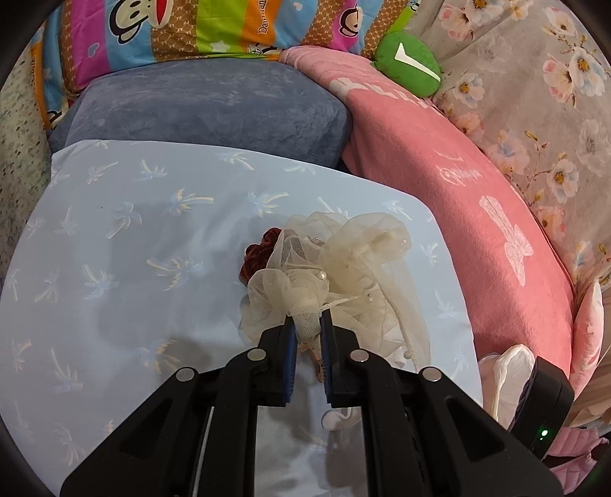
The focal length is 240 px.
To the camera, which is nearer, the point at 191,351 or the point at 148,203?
the point at 191,351

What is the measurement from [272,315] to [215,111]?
426mm

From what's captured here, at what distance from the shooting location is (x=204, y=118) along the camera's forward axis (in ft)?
1.203

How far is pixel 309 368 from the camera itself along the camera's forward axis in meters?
0.190

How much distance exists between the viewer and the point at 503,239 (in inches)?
14.89

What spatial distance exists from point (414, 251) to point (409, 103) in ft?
2.033

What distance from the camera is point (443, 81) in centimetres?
77.9

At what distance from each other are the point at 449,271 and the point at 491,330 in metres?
0.218

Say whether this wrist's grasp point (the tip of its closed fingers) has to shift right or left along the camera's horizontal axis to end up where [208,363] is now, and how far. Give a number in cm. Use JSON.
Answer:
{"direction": "left", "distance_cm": 8.4}

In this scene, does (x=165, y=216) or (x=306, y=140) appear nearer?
(x=165, y=216)

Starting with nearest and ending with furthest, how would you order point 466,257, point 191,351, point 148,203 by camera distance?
point 191,351
point 148,203
point 466,257

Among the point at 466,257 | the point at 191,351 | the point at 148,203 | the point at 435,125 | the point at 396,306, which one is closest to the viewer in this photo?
the point at 396,306

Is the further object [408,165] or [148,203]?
[408,165]

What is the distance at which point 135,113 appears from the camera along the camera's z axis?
28.4 centimetres

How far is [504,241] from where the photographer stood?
1.227 feet

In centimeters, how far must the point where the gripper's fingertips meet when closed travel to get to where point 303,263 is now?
3.1

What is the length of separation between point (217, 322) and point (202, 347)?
0.084 feet

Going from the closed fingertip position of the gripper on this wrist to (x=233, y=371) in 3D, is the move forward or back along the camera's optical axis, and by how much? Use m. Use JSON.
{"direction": "back", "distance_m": 0.062}

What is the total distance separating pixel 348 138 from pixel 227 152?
434 millimetres

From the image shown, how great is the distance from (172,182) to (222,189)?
0.067 metres

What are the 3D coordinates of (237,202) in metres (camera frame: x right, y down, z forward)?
(-0.084, -0.054, 0.257)

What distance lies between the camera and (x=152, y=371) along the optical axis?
141mm

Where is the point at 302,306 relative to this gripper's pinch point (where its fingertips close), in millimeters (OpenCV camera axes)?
(-4, -4, -3)

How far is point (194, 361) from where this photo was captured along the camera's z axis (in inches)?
6.31

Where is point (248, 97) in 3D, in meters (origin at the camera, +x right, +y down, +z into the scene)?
(-0.139, -0.337, 0.428)

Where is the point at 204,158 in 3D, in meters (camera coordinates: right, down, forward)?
(-0.144, -0.124, 0.278)

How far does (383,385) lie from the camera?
6.3cm
